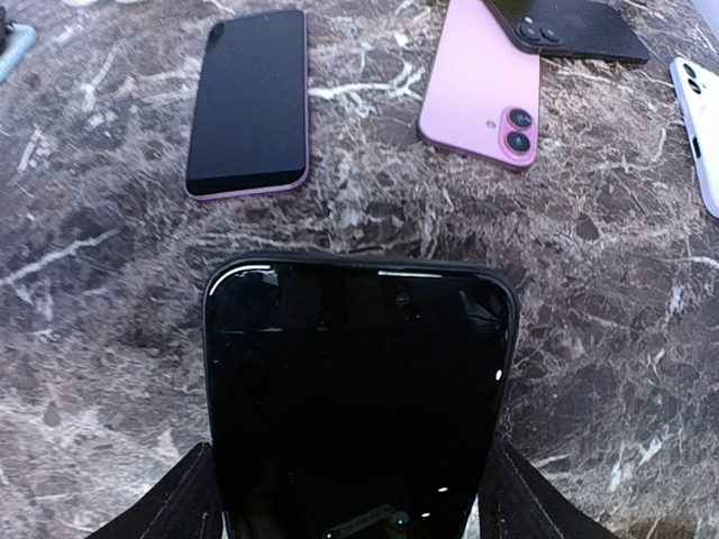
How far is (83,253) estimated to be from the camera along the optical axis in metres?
0.20

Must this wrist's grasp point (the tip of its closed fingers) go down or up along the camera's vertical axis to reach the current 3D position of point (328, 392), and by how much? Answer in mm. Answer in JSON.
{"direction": "up", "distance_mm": 23}

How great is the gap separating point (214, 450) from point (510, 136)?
20.2 cm

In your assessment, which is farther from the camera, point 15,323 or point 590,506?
point 15,323

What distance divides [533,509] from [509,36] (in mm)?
270

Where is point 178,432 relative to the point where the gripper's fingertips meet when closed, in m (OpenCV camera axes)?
(-0.087, 0.030, 0.076)

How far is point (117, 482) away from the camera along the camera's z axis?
162 mm

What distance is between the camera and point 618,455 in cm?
15.6

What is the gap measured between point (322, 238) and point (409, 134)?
0.08m

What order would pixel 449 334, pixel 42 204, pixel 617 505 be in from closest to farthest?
pixel 449 334 → pixel 617 505 → pixel 42 204

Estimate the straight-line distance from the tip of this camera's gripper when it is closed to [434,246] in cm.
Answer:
12.2

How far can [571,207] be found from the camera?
0.19m

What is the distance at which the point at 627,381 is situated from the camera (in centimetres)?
16.7

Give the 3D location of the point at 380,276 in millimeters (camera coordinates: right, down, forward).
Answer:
(7, 1, 86)

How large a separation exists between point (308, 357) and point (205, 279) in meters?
0.12

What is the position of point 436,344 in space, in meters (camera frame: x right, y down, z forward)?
(0.020, 0.017, 0.087)

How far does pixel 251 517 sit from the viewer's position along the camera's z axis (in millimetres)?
91

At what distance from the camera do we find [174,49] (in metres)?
0.23

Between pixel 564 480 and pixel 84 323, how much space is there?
0.28 metres

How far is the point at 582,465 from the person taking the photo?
0.515ft

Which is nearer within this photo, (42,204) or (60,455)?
(60,455)

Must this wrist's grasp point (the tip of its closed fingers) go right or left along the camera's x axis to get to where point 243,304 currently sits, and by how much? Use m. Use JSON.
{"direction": "left", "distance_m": 0.024}

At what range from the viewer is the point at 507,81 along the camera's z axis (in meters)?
0.21

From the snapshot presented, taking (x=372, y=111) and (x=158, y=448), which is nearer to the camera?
(x=158, y=448)

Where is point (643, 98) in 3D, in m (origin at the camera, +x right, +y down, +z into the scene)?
(0.224, -0.131, 0.214)

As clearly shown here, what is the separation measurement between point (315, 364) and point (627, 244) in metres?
0.20

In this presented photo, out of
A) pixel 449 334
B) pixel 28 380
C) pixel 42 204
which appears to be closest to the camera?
pixel 449 334
